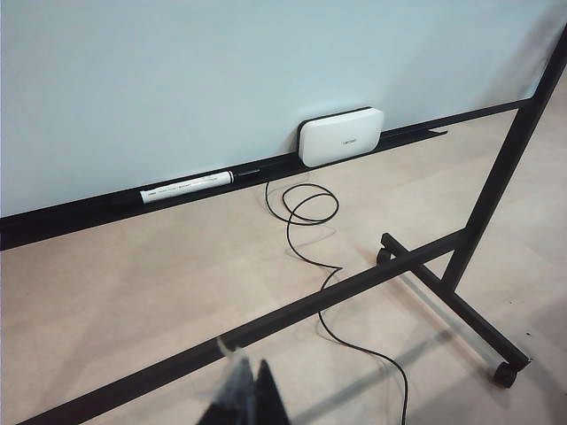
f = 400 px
Query: depth from camera for the whiteboard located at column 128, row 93
Roughly is fine. Say it as you would aloud.
Result: Fifteen inches.
Query: How far to the left or right of where the gripper is pointing is the whiteboard? Roughly is fine. Say it as you would aloud.
Result: Six inches left.
